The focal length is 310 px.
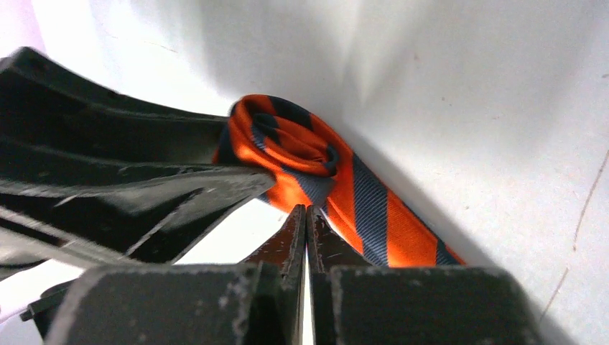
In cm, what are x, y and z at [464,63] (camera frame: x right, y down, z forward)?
(5.9, -4.1, 11.5)

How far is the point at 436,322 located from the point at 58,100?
17.9 centimetres

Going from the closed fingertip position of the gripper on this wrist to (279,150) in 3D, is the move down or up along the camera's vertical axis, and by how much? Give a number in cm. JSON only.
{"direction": "up", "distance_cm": 2.8}

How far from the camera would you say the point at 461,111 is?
0.396 ft

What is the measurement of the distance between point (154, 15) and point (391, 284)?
286 millimetres

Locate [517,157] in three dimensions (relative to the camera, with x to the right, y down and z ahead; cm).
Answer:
(7.8, -0.6, 11.3)

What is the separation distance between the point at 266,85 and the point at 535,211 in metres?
0.149

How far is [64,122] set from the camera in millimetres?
151

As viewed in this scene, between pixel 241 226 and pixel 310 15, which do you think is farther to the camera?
pixel 241 226

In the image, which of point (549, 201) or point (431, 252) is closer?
point (549, 201)

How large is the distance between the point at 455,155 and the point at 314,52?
8.5cm

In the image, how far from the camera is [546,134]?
0.105 metres

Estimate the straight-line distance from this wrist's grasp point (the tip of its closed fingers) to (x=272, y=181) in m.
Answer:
0.023

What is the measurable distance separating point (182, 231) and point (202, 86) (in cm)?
11.9

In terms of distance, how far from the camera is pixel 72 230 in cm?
12.9

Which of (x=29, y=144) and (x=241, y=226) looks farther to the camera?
(x=241, y=226)

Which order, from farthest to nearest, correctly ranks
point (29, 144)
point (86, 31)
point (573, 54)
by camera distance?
point (86, 31) > point (29, 144) > point (573, 54)

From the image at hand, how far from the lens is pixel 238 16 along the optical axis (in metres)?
0.184

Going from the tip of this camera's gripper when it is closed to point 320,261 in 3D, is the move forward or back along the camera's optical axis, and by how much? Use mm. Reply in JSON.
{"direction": "back", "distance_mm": 69}

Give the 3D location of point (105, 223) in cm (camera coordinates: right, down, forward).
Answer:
(-9.3, 2.3, 14.2)

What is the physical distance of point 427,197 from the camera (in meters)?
0.142

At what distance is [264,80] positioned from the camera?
7.38 inches

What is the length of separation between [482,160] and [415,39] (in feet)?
0.180

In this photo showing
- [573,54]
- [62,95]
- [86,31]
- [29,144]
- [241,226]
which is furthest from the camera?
[86,31]

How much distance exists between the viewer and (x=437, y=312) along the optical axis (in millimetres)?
31

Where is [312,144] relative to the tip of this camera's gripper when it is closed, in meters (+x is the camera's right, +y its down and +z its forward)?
(0.003, -0.032, 0.010)

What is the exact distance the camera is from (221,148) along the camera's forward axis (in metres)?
0.166
